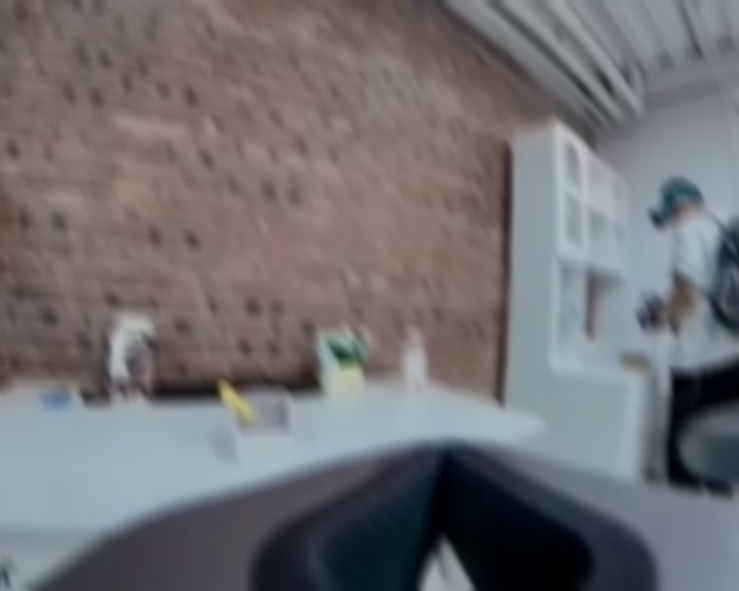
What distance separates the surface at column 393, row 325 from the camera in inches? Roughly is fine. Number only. 48
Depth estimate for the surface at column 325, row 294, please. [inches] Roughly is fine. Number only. 43
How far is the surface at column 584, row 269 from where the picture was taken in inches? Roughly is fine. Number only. 55
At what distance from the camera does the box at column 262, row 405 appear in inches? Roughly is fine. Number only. 24
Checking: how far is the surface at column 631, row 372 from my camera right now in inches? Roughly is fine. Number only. 44
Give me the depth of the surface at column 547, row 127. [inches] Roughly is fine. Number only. 51
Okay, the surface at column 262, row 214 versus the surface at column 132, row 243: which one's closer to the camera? surface at column 132, row 243
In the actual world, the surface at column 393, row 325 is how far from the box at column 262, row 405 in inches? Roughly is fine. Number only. 27
